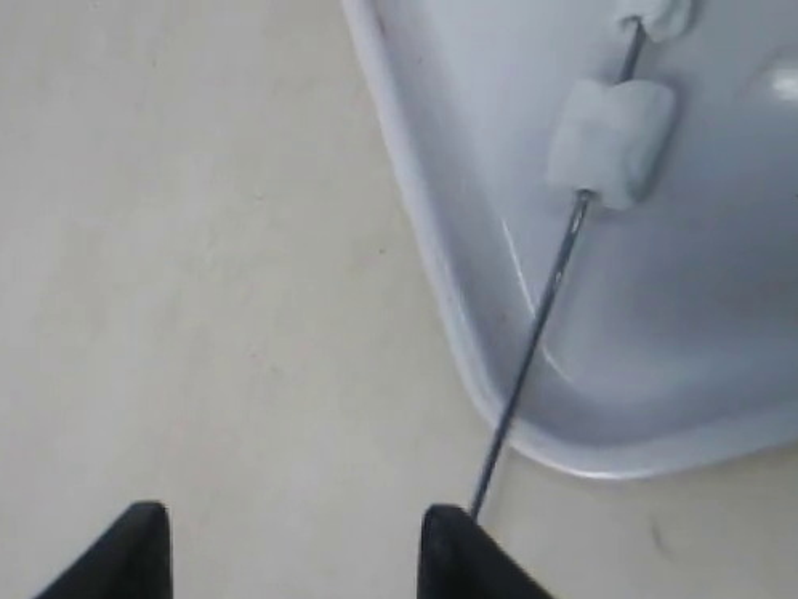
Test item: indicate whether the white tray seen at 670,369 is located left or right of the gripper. Pretty sure it's right.
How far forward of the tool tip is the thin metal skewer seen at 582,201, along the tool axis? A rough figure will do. The thin metal skewer seen at 582,201: 0.08 m.
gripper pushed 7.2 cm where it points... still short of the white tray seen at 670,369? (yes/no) No
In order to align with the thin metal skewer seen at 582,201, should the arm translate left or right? Should be right.
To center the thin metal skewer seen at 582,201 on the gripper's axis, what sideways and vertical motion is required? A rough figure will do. Go 0.06 m to the right and 0.04 m up.
